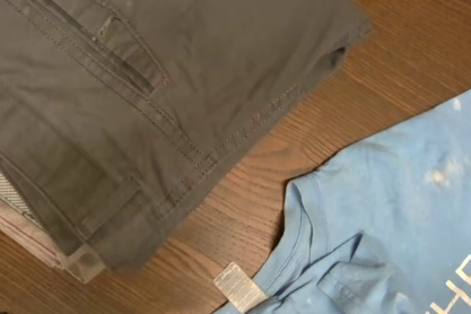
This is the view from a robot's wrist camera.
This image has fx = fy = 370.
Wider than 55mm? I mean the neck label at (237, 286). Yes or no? no
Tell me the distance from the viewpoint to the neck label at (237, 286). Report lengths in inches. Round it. roughly 13in
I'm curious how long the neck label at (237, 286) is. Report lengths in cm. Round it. roughly 4cm
